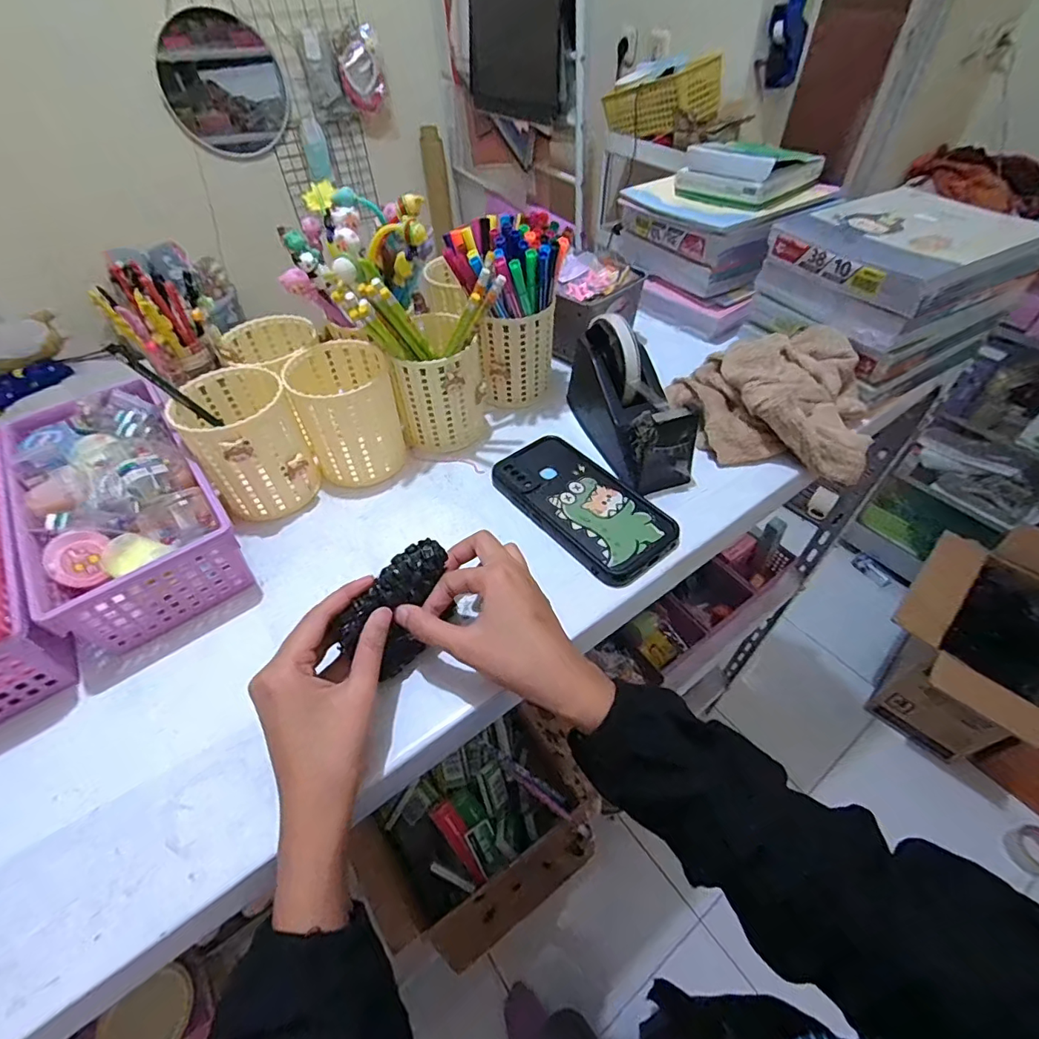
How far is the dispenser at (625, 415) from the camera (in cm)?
45.4
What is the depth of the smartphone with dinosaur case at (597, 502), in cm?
43.4
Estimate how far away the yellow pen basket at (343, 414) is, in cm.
45.4
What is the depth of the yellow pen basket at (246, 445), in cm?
43.1
